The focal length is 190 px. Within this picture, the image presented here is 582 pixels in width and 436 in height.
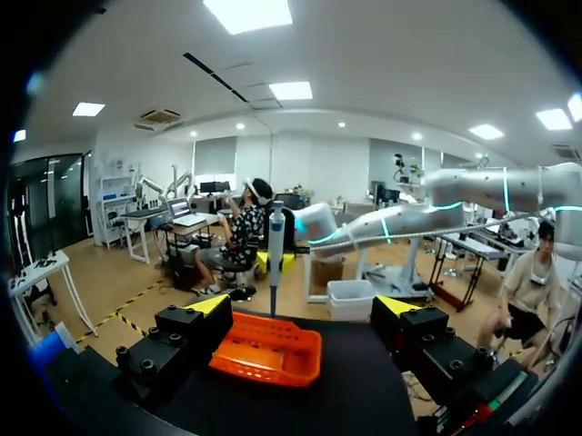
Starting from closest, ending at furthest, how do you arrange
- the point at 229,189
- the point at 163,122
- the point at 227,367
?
the point at 227,367 → the point at 163,122 → the point at 229,189

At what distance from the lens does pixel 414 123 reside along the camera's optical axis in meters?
2.901

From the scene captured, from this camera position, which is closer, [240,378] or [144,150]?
[240,378]

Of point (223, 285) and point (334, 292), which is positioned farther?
point (223, 285)

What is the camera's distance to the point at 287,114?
3.362 meters

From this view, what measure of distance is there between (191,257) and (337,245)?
7.487ft

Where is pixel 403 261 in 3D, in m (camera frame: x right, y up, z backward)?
(1.771, -0.586, -2.961)

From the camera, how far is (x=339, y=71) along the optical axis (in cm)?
176.3

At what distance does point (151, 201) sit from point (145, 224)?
145.8 centimetres

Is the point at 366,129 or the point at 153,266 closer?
the point at 153,266

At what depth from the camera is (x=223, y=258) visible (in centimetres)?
168.7

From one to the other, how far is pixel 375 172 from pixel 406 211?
4.855 meters

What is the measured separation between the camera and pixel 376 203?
461.7 cm

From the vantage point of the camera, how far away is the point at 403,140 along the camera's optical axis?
4173mm

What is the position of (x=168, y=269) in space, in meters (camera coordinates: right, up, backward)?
(-1.853, -0.593, -2.212)

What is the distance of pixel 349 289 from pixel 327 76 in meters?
2.578

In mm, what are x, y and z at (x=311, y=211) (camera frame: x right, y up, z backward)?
(32, 46, -557)

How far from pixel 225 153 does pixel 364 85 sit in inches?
173.50

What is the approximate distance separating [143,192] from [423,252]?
499.7cm

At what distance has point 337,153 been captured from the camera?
4751mm

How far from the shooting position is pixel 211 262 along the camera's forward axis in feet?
5.594

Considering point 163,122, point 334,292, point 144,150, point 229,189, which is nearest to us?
point 334,292

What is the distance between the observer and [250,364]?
0.978 feet
